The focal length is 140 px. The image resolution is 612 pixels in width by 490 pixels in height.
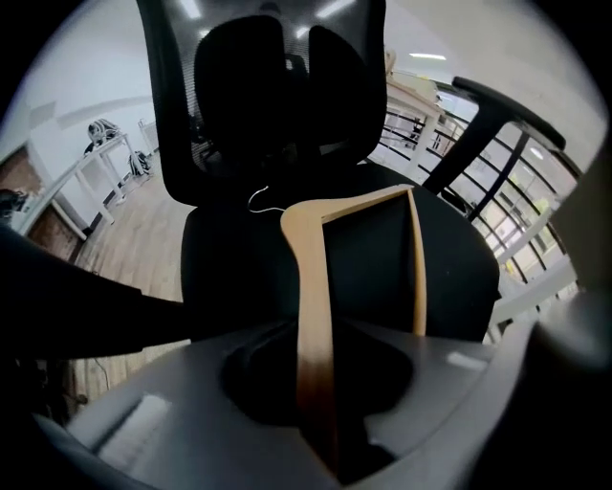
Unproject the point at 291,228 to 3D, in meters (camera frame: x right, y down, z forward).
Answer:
(-0.017, -0.014, 0.122)

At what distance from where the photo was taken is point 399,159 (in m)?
1.300

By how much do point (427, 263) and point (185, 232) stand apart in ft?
1.147

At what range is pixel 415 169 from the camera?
3.018 feet

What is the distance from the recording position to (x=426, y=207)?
22.6 cm

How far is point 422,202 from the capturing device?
0.233 metres

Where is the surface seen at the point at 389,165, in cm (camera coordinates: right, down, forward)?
(84.6, -85.7, 132.1)

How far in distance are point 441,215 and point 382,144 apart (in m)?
1.702

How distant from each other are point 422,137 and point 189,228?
1347 millimetres

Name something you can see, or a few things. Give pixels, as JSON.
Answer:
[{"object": "wooden hanger", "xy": [311, 315]}]

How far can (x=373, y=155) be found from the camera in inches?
57.79

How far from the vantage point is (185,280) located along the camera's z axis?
13.4 centimetres

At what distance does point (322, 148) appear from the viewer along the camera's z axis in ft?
0.902

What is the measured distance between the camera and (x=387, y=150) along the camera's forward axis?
1356mm

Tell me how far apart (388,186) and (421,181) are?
4.374ft

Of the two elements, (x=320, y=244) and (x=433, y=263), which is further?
(x=433, y=263)
